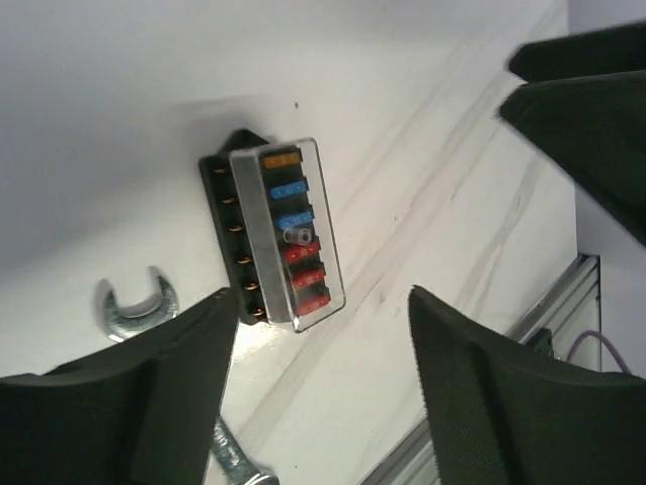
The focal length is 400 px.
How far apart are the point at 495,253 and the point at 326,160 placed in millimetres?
249

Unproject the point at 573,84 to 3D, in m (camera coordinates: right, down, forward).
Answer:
(0.085, -0.054, 0.133)

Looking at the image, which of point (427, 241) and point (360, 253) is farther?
point (427, 241)

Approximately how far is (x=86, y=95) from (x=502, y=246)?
0.396 meters

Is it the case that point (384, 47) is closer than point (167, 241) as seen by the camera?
No

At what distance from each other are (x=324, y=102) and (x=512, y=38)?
0.270 meters

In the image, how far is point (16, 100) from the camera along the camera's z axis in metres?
0.154

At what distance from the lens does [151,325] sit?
0.615 ft

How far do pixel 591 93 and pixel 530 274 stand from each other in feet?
1.286

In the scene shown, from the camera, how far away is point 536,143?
0.481ft

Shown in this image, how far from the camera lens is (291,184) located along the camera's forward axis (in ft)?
0.647

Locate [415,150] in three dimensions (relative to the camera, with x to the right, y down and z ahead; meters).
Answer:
(0.074, -0.073, 0.315)

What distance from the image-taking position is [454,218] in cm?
35.9

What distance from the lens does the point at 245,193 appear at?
19.1cm

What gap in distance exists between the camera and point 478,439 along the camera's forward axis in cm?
8.4

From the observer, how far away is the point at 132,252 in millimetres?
186

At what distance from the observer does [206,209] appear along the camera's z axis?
0.681 ft

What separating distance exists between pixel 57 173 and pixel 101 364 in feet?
0.401

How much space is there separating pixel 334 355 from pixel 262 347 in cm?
6.1

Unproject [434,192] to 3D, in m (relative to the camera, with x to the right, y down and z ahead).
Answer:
(0.095, -0.042, 0.336)

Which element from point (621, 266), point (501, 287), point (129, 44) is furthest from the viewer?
point (621, 266)

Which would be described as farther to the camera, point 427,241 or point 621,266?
point 621,266

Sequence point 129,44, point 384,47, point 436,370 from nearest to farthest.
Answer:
point 436,370, point 129,44, point 384,47
